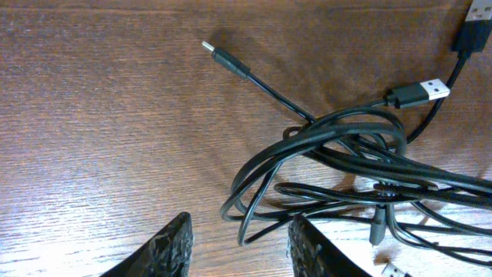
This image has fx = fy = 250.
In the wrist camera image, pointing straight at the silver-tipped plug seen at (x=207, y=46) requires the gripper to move up.
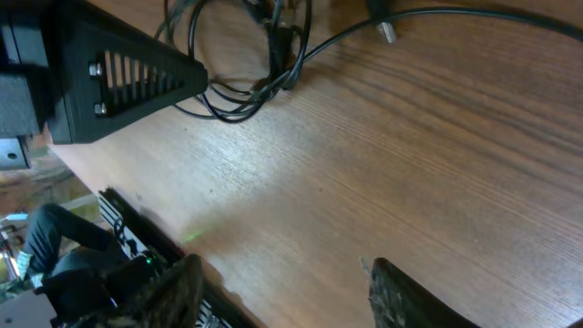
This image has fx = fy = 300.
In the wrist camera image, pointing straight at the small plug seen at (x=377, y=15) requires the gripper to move up.
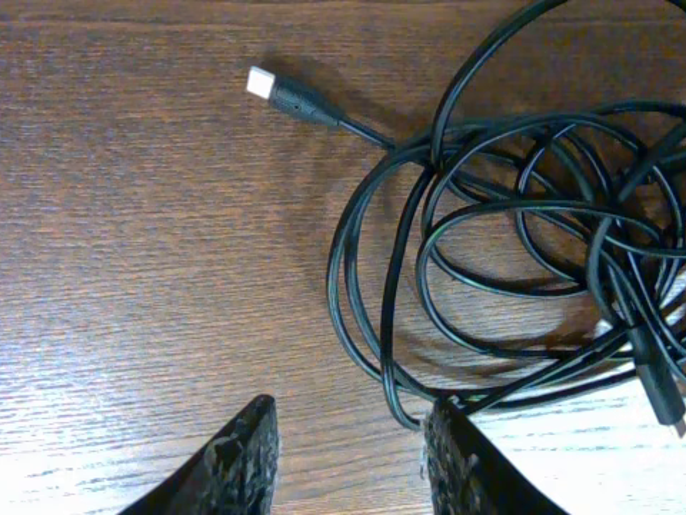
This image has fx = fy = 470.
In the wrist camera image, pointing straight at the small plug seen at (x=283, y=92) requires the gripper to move up.
